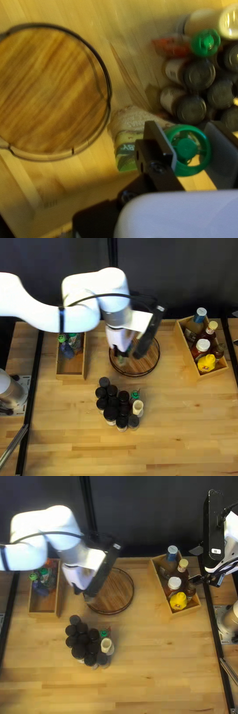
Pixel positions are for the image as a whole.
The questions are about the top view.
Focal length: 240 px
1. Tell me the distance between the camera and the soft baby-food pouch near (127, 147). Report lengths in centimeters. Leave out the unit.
20.7
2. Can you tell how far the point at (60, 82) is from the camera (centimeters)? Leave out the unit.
41.3
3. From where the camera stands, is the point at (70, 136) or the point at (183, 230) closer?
point at (183, 230)
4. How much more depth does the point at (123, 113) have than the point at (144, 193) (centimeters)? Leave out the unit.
16.3
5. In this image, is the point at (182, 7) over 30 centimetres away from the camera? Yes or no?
yes
